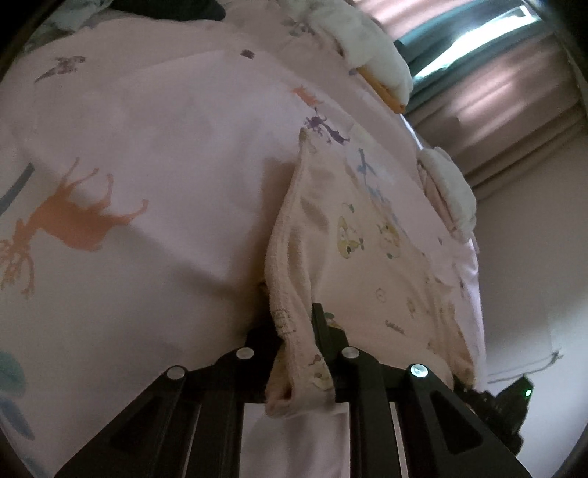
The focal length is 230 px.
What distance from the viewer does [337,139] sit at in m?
0.316

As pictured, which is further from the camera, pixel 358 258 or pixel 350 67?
pixel 350 67

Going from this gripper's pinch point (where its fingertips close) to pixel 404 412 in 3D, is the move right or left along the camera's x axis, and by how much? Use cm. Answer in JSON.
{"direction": "right", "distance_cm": 3.9}

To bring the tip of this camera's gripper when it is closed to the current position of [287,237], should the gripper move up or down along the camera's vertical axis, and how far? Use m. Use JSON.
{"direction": "up", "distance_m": 0.041}

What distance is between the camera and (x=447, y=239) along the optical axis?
55.6 cm

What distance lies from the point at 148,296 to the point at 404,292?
8.17 inches

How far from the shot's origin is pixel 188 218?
10.8 cm

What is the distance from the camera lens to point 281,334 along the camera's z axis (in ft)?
0.270

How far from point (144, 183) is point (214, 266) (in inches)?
2.32

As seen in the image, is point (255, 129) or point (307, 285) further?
point (255, 129)

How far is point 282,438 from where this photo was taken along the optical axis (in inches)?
3.47

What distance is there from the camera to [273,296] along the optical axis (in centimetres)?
9.4

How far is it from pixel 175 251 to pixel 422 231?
46.9cm

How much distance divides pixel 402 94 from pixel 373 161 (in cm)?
47.1

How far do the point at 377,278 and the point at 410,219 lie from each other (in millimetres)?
286

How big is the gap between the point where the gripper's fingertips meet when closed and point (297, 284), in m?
0.030

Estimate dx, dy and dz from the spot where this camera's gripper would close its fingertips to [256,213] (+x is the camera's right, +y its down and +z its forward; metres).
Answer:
(-0.023, -0.058, 0.011)

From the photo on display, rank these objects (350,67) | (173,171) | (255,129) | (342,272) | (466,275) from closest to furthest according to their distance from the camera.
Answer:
(173,171) < (342,272) < (255,129) < (350,67) < (466,275)

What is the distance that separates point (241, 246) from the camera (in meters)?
0.125

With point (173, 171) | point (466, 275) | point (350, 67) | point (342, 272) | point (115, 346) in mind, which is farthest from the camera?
point (466, 275)

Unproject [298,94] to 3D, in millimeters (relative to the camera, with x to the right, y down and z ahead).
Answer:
(8, -249, 302)

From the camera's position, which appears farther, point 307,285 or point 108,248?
point 307,285

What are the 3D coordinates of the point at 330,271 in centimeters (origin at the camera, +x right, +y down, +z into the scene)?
(2.2, 1.3, 13.9)

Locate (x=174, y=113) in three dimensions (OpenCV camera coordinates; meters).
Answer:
(-0.086, -0.099, 0.126)

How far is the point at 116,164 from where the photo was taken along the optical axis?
8.7 centimetres

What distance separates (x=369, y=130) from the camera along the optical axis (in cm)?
46.2

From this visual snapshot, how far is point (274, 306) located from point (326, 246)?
0.065 metres
